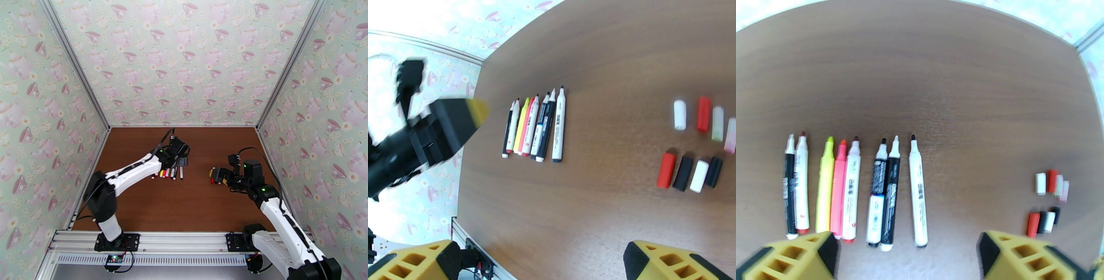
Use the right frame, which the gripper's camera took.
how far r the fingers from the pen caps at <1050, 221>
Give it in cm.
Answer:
28.3
